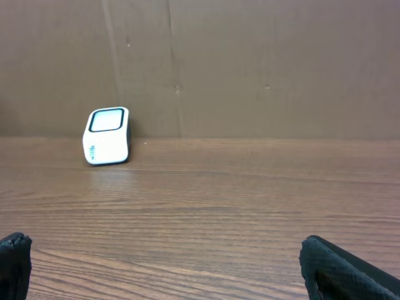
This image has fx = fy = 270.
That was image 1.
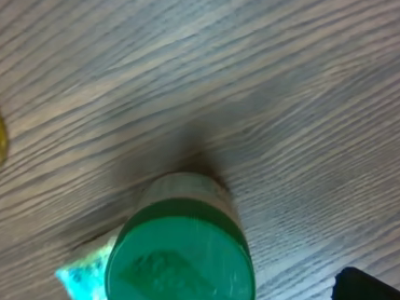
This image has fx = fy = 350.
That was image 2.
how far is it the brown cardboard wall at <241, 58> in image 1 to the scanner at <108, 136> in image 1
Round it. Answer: 31 cm.
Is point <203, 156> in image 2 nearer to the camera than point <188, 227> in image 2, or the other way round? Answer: Point <188, 227> in image 2.
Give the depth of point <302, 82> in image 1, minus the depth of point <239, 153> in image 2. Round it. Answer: 33 cm.
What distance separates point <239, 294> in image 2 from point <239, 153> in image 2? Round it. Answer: 10 cm.
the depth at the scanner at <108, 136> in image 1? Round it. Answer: 52 cm.
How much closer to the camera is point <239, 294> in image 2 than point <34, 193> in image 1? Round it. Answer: 31 cm.
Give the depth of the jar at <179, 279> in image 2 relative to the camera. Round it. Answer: 15 cm.
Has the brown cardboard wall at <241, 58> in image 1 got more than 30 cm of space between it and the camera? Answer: Yep.
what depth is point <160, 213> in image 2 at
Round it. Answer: 15 cm.
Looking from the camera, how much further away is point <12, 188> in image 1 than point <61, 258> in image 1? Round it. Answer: 15 cm.
